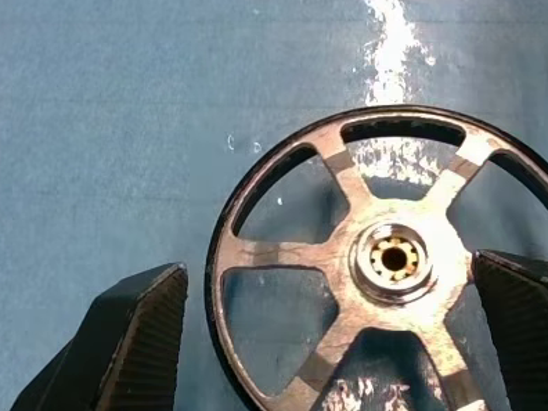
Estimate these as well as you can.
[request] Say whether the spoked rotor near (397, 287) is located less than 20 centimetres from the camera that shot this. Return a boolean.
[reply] True
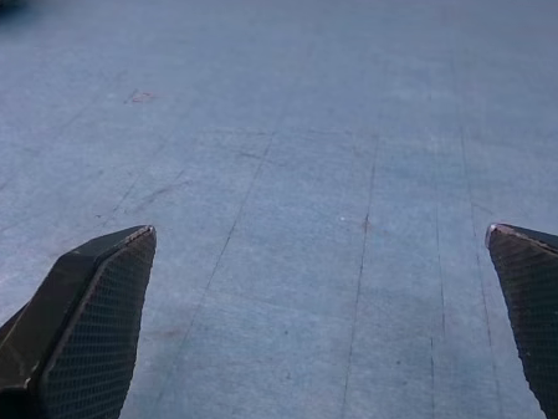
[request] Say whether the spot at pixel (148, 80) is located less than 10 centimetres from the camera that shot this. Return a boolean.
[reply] False
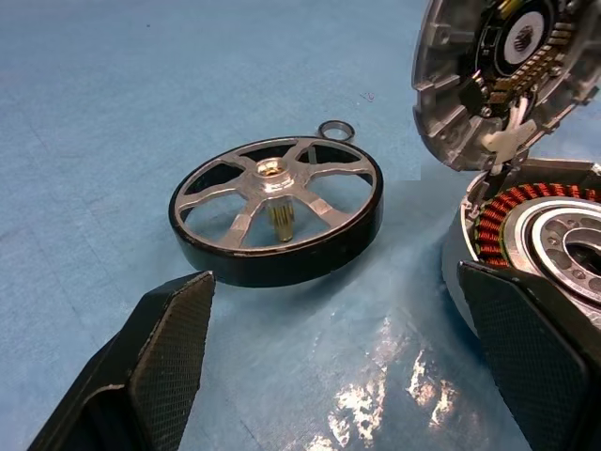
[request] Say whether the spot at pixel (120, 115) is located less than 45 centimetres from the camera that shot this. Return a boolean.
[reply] True
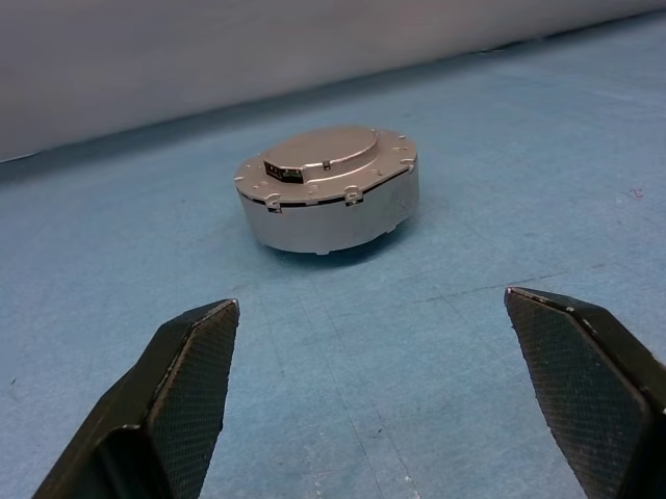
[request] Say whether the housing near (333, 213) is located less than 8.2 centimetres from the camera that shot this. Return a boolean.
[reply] False
